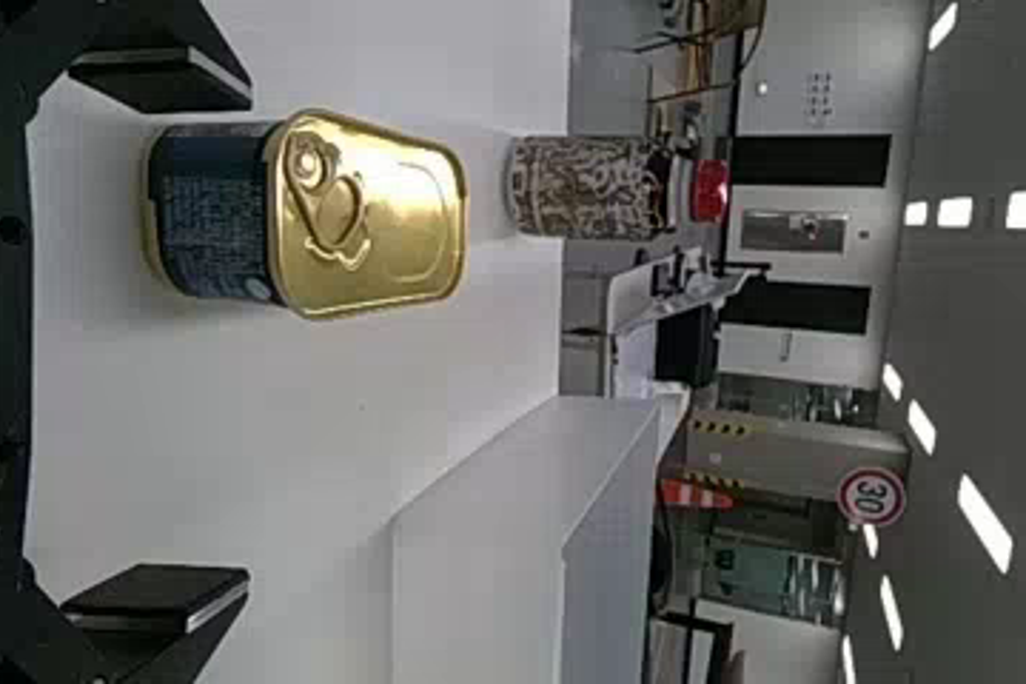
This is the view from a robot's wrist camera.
(1) What's the actual width across the gold tin near <369, 215>? Measure in inches. Write numbers in words.
Solution: two inches
(2) Check the length of the gold tin near <369, 215>. Measure in inches. Write numbers in words.
Solution: four inches
